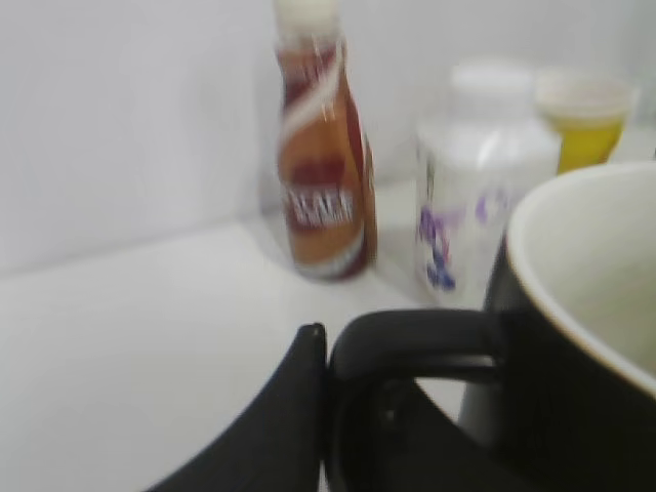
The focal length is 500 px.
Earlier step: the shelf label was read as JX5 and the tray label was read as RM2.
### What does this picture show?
It shows a close-up, blurry view of a white surface with a few bottles and containers at the back, a rounded pale vessel on the right and black gripper parts at the bottom.

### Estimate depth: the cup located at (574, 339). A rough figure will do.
about 70 millimetres

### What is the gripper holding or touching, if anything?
The black gripper is right up against the rounded vessel with a pale inside, but it is not clear whether it is gripping it.

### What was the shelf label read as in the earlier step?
JX5

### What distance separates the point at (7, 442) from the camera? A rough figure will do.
about 235 millimetres

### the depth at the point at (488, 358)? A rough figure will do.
about 74 millimetres

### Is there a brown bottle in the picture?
Yes, there is a brown bottle near the back.

